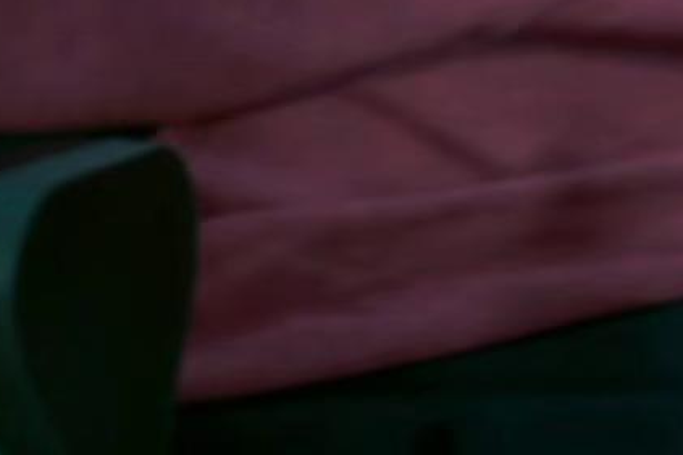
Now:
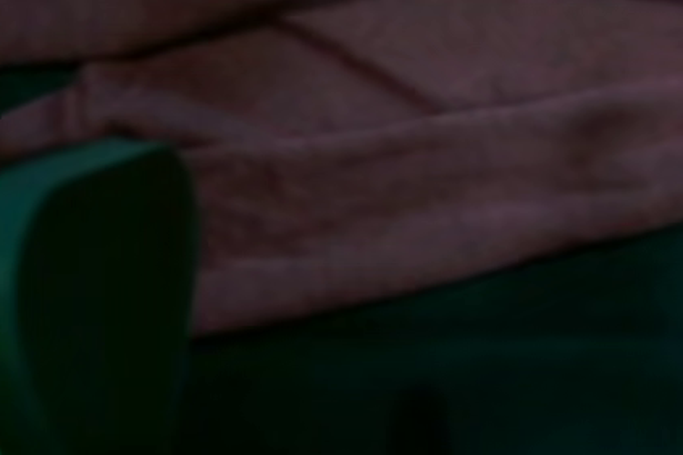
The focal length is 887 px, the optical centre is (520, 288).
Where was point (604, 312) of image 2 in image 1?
[663, 371]
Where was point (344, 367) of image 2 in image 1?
[406, 422]
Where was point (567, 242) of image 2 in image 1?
[628, 303]
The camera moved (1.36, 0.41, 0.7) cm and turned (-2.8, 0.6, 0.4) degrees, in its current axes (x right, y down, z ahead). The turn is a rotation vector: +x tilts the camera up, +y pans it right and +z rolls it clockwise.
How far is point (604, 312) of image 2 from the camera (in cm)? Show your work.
Same point in image 1: (663, 371)
Lens distortion: small
Without the rotation = (663, 371) rotated by (2.8, -0.6, -0.4) degrees = (653, 326)
Parallax in x = 653 - 604 = 49 px
Pixels from centre = 653 - 520 = 133 px
Depth = (focal length × move right - pixels from centre × move ahead) / parallax = (887 × 1.36 - 133 × 0.7) / 49 = (1206.32 - 93.1) / 49 = 1113.22 / 49 = 22.7 cm
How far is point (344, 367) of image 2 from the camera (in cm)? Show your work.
Same point in image 1: (406, 422)
Lens distortion: small
Without the rotation = (406, 422) rotated by (2.8, -0.6, -0.4) degrees = (398, 379)
Parallax in x = 398 - 344 = 54 px
Pixels from centre = 398 - 520 = -122 px
Depth = (focal length × move right - pixels from centre × move ahead) / parallax = (887 × 1.36 - (-122) × 0.7) / 54 = (1206.32 - (-85.4)) / 54 = 1291.72 / 54 = 23.9 cm
